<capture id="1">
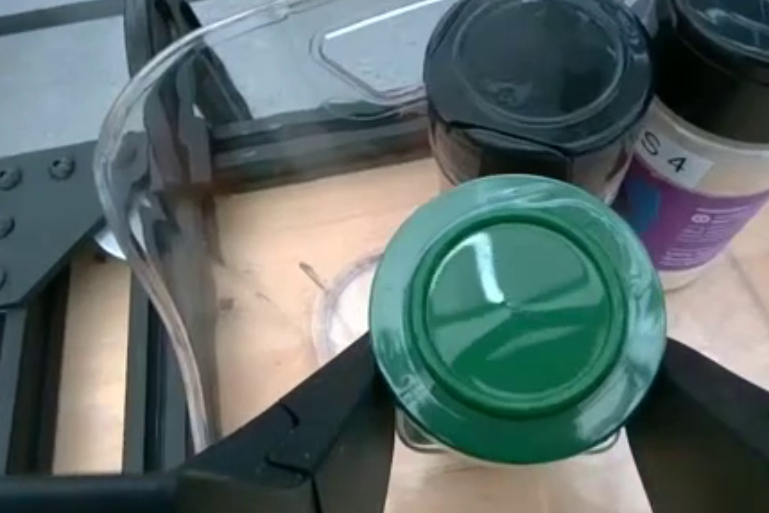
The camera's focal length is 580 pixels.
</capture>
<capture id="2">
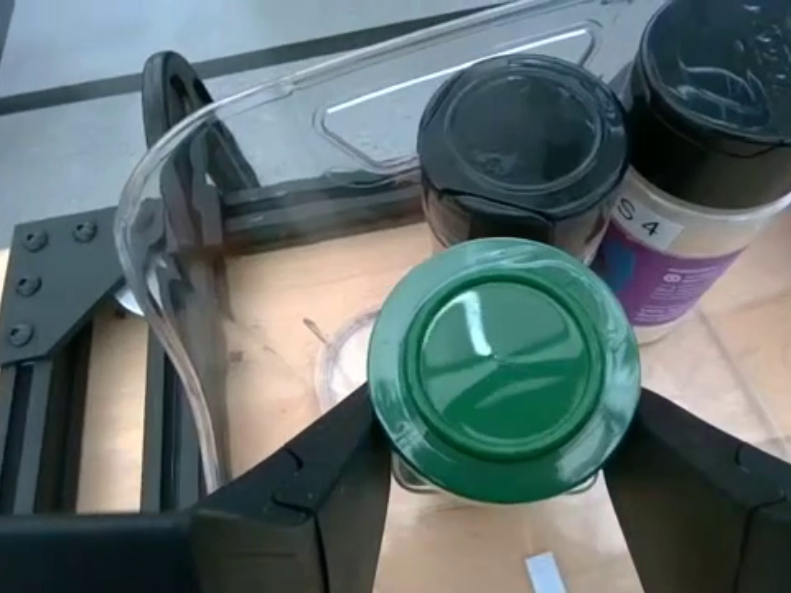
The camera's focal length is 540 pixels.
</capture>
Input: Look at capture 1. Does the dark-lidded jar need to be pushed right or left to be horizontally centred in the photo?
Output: Left.
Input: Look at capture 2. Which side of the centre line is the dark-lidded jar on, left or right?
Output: Right.
